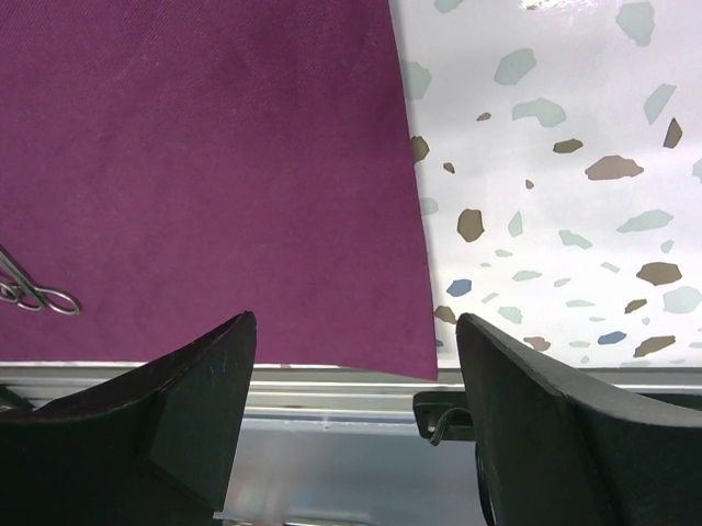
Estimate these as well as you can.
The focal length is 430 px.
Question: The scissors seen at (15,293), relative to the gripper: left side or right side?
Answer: left

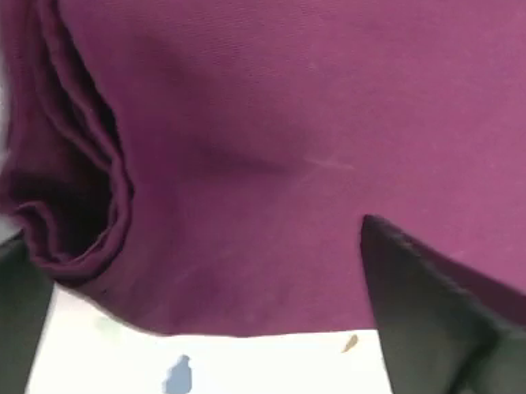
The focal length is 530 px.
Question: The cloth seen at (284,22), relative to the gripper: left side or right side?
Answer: right

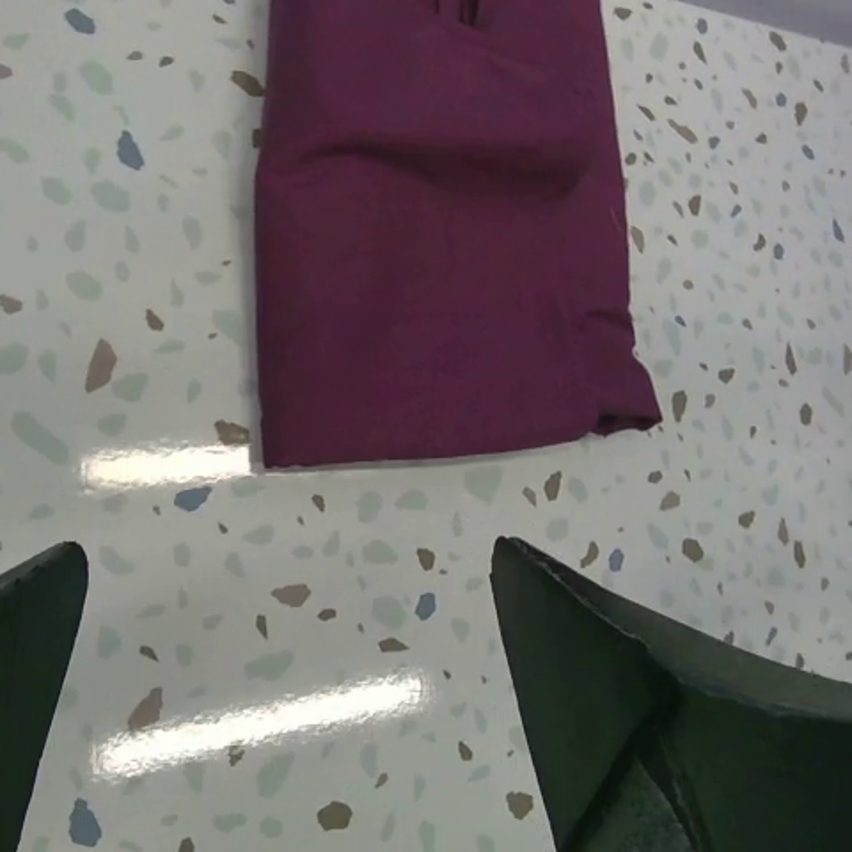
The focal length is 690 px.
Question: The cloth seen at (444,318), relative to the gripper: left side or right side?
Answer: right

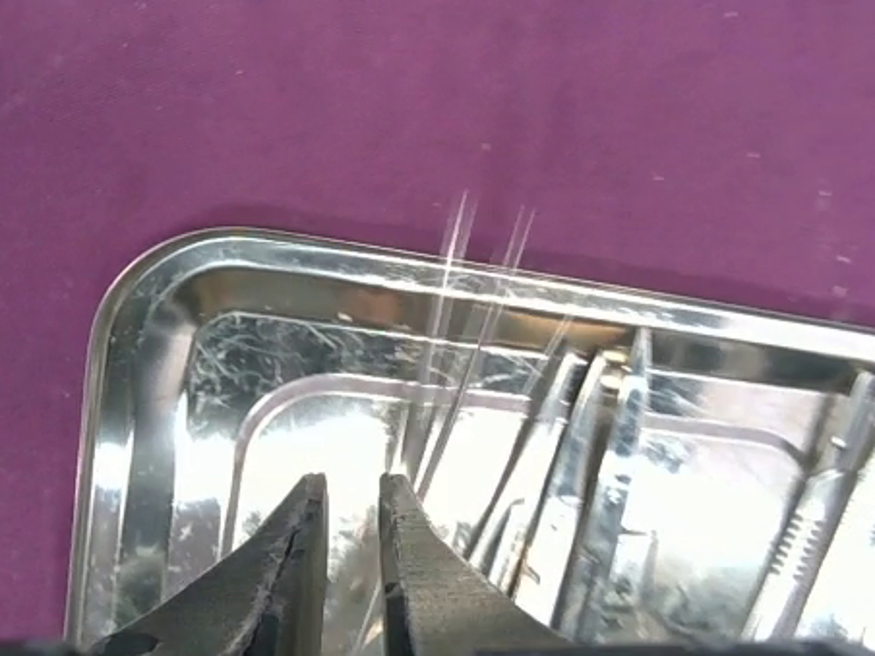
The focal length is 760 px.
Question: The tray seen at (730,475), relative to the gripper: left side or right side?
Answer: right

